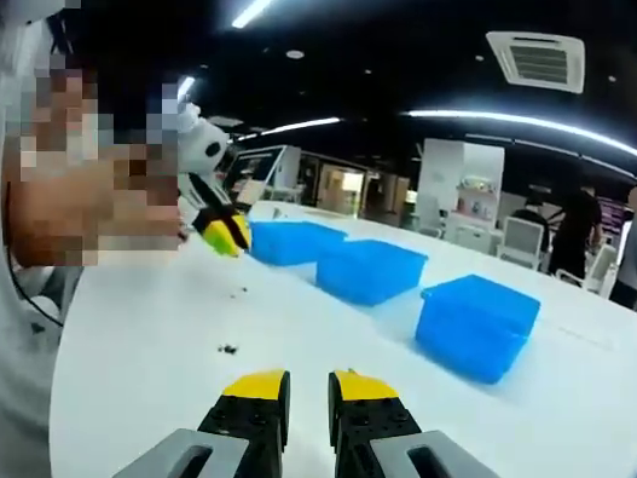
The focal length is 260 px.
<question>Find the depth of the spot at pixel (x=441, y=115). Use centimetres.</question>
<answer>Approximately 333.8 cm.</answer>
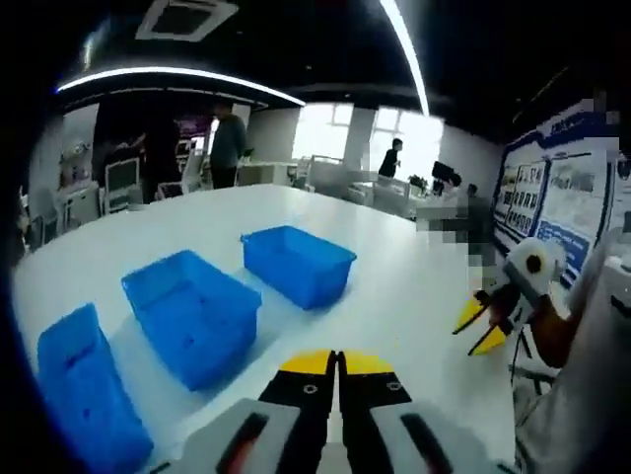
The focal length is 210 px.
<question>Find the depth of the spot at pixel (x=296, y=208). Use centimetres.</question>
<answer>Approximately 75.7 cm.</answer>
